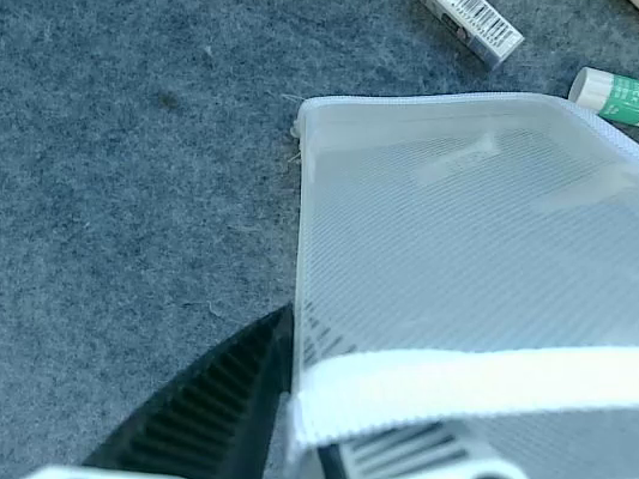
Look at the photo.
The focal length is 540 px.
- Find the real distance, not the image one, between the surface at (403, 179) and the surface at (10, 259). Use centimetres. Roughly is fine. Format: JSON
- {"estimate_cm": 20}
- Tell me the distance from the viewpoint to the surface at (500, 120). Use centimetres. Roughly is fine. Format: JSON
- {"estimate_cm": 25}
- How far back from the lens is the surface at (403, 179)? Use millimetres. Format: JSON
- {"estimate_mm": 230}
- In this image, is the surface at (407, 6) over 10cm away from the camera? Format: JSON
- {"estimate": true}
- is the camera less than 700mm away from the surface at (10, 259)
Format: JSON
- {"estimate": true}
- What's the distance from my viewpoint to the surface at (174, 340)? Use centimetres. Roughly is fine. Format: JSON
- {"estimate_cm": 27}
